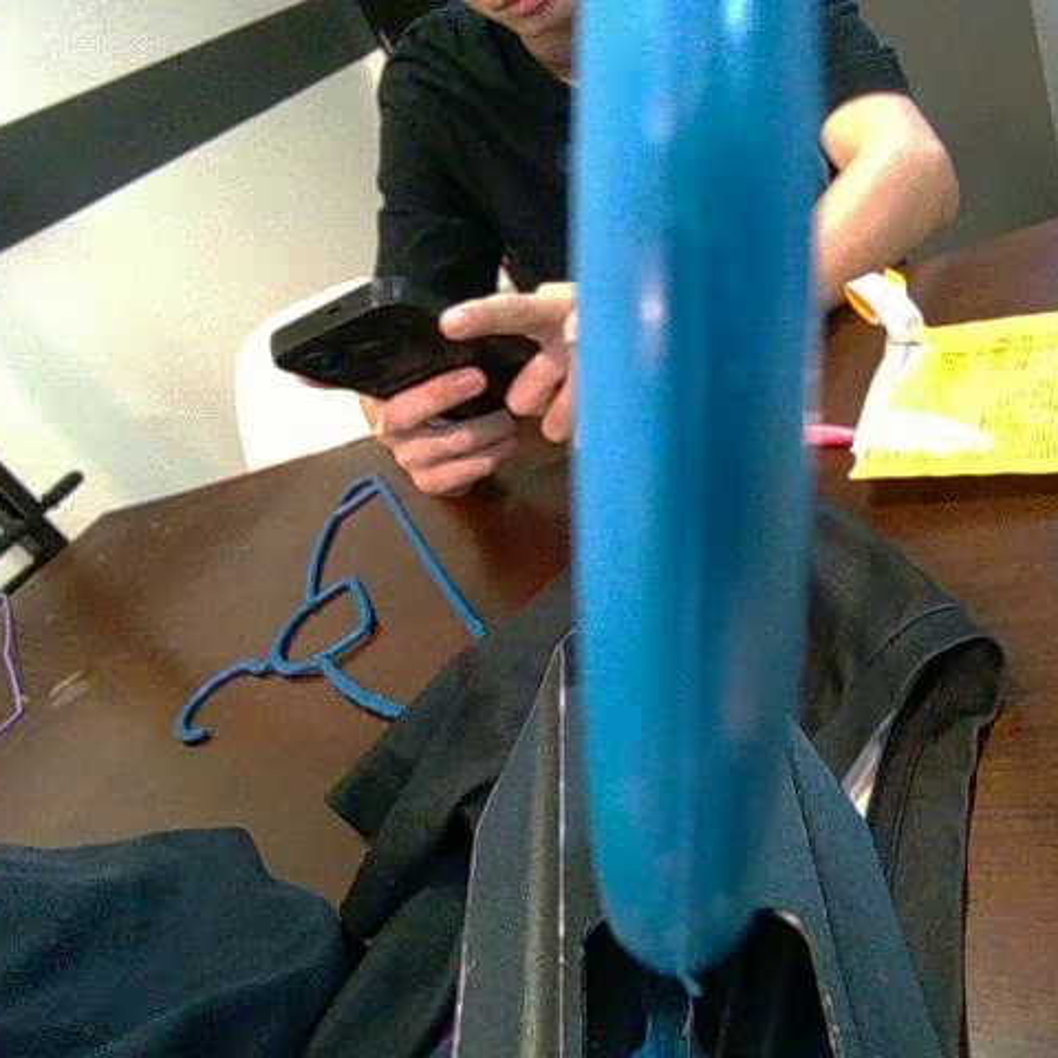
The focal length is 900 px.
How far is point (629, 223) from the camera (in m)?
0.047
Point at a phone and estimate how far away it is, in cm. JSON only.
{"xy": [373, 342], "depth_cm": 42.0}
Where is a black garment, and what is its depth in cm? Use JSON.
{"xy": [474, 115], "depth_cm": 76.9}
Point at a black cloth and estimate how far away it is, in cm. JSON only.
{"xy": [153, 946], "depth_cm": 26.6}
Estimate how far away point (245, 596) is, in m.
0.633
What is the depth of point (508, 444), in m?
0.515
